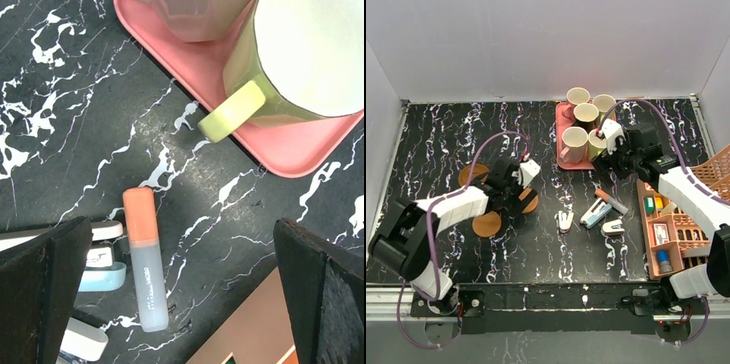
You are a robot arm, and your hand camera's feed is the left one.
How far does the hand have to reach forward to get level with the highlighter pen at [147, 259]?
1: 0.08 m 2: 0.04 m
2
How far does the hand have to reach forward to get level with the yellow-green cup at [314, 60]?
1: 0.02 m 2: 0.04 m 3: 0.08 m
3
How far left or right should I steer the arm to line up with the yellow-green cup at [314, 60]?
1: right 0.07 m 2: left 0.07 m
1
